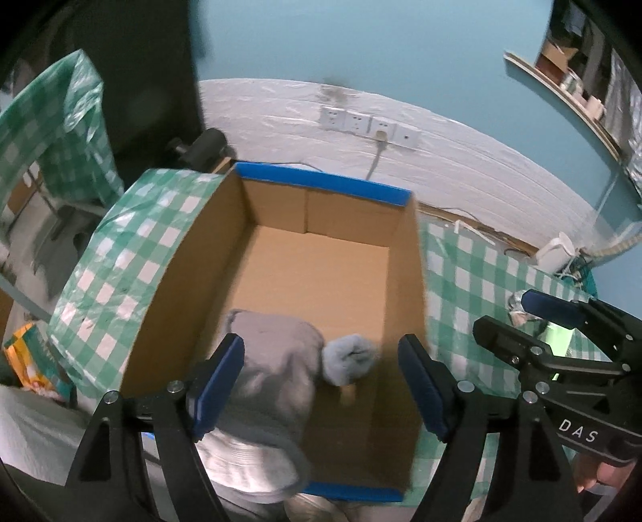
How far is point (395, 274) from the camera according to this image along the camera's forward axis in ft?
0.94

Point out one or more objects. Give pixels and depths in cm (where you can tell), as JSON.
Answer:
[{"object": "orange packet", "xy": [28, 361]}, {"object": "open cardboard box", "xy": [405, 257], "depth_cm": 25.8}, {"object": "grey knitted garment", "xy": [277, 361], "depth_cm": 17.4}, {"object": "small rolled light-blue sock", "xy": [348, 363], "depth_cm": 22.2}]

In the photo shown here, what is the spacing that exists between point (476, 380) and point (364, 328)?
0.581ft

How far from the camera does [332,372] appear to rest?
0.712ft

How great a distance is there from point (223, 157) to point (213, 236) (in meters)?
0.75

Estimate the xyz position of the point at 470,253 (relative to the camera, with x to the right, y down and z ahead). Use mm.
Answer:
(247, -28, 348)

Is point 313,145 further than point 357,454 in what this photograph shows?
Yes

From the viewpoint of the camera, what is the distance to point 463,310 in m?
0.30

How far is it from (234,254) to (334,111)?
637 millimetres

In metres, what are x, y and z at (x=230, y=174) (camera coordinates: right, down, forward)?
(-0.107, -0.116, 0.266)

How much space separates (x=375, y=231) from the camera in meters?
0.33

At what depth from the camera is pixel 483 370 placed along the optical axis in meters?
0.27

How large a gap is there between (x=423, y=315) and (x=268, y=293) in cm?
19.1

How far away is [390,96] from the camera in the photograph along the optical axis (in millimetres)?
596

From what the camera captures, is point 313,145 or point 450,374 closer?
point 450,374

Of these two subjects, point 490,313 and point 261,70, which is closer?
point 490,313

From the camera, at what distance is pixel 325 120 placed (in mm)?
725

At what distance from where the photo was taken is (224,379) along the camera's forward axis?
0.08 m
